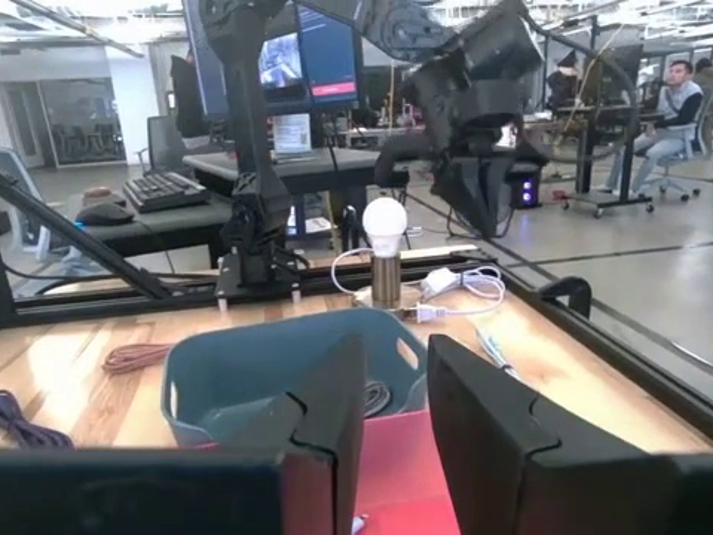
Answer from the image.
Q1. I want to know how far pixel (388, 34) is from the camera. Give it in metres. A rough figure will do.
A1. 0.5

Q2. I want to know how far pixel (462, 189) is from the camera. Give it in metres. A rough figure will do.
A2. 0.5

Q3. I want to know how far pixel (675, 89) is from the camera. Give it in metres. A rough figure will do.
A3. 4.0

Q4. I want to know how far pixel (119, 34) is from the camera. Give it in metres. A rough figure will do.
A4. 4.0

